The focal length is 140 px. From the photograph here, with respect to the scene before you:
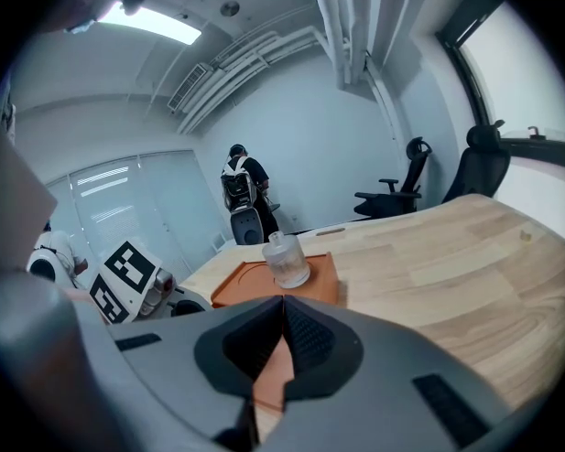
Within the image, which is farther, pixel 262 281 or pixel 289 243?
pixel 262 281

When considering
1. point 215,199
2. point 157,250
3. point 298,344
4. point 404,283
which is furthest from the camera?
point 215,199

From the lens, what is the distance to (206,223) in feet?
7.879

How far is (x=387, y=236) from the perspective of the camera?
35.4 centimetres

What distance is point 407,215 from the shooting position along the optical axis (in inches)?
15.91

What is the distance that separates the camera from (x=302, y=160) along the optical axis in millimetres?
1907

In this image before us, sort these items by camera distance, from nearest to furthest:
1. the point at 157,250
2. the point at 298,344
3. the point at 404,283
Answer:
the point at 298,344
the point at 404,283
the point at 157,250

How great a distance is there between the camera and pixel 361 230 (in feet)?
1.492

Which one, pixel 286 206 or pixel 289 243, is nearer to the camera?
pixel 289 243

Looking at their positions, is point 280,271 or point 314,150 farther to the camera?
point 314,150

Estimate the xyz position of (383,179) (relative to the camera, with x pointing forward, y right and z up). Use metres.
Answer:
(1.400, 1.198, 0.555)

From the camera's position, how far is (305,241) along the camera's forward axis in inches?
21.81

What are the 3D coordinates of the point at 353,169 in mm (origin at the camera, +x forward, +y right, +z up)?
(1706, 961, 772)

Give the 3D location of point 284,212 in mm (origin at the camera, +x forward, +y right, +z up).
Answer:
(2341, 31, 225)

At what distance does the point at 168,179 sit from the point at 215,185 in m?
0.888

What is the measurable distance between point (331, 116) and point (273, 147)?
943 mm

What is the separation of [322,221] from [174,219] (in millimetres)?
2394

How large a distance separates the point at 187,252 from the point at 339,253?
2.392 m

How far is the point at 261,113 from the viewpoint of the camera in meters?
1.811

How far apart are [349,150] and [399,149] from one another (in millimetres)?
672

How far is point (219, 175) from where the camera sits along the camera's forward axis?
244.6cm

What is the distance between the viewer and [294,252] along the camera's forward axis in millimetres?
221

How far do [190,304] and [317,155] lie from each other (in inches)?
81.76
